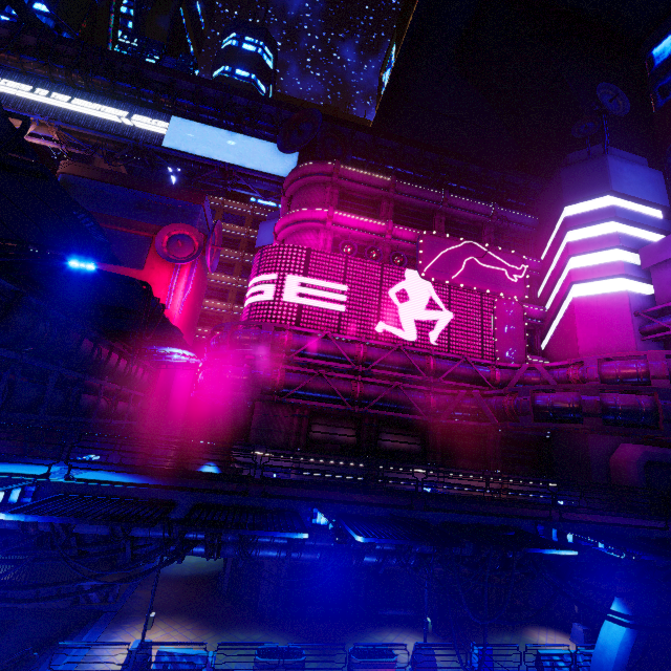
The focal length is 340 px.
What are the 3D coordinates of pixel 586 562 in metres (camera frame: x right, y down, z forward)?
(9.72, 8.79, 12.99)

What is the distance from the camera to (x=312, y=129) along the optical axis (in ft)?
99.8

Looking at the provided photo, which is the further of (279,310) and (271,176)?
(271,176)

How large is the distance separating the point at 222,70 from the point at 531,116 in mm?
69871

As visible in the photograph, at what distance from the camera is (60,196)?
734cm

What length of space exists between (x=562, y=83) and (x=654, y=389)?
4002 cm

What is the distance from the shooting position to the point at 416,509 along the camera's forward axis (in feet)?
36.0

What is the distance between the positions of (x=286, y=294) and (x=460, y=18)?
47104 millimetres

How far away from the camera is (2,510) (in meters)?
9.29

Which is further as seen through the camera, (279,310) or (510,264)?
(510,264)

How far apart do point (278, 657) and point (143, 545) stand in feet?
31.3

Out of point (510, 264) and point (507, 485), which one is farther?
point (510, 264)

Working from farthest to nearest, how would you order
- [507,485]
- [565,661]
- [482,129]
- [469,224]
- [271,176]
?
1. [482,129]
2. [271,176]
3. [469,224]
4. [507,485]
5. [565,661]

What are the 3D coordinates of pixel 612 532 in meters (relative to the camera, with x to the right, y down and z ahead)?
(9.91, 7.03, 11.99)

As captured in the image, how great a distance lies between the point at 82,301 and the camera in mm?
14305

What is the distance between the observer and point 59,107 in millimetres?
31281

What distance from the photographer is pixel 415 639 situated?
19188 mm

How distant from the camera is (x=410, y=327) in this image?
81.8 ft

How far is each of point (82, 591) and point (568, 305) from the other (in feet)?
108

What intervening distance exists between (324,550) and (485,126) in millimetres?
67465

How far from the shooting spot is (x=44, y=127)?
105 ft

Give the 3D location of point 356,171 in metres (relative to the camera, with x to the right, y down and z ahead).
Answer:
(1.83, -13.98, 28.59)

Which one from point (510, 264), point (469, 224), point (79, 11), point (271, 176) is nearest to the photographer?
point (510, 264)
